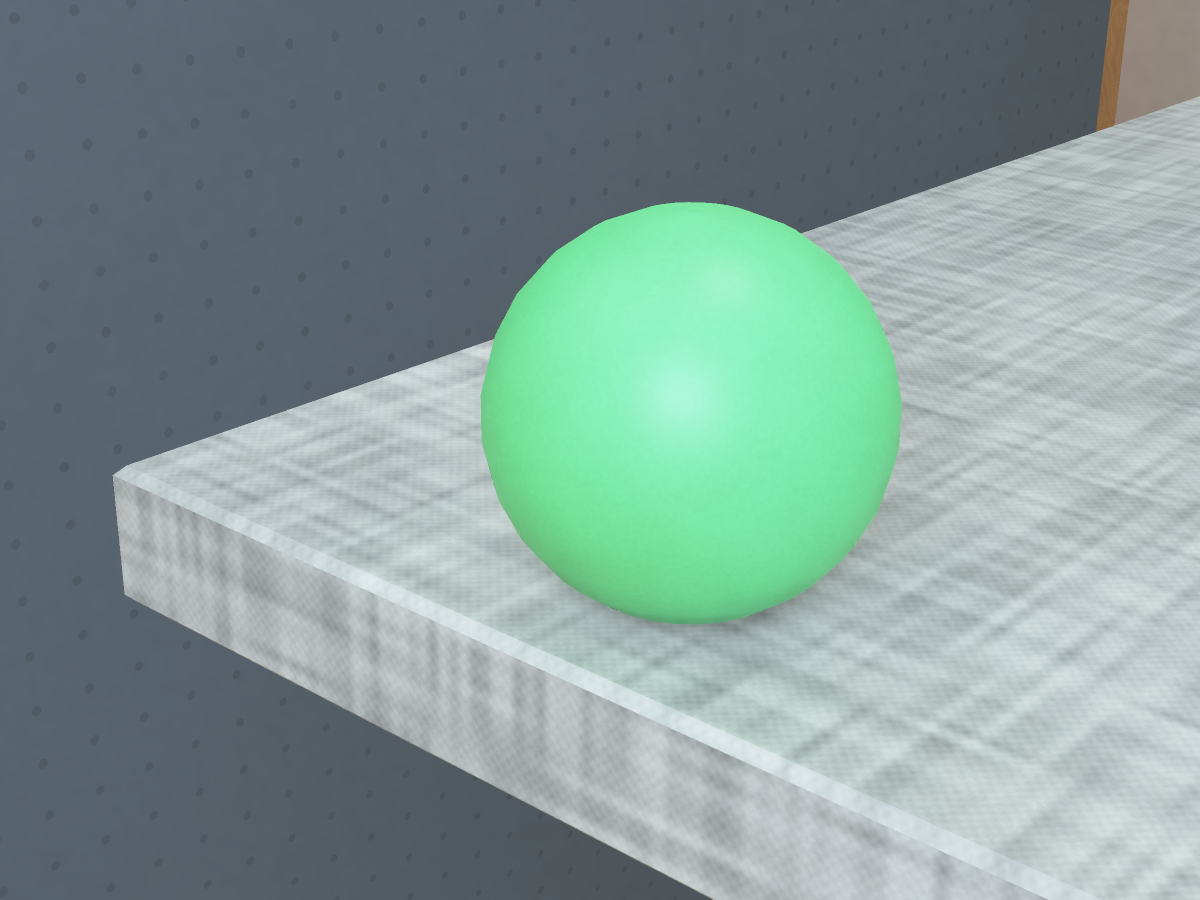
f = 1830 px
The estimated depth of the point at (x=692, y=591) from the camera is 27.3 cm.
The distance from the camera to the ball seen at (x=691, y=413) is 25.9 cm.
From where the picture was taken, the point at (x=789, y=583) is about 27.7 cm away.
The direct distance between the point at (x=692, y=591) and the ball seen at (x=691, y=413) works out to 3.0 cm.
The depth of the point at (x=564, y=232) exceeds that of the point at (x=298, y=623) by 53.3 cm.
